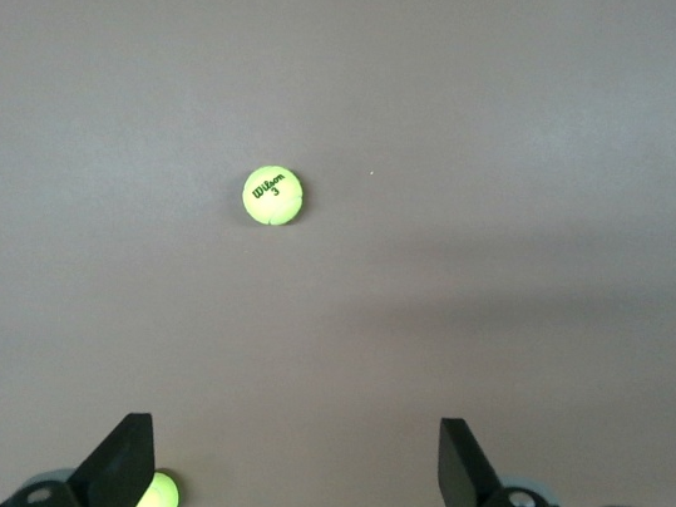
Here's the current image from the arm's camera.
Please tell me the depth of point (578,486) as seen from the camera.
66.0 cm
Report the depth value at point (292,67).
58.4 cm
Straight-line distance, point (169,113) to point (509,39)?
41.9 cm
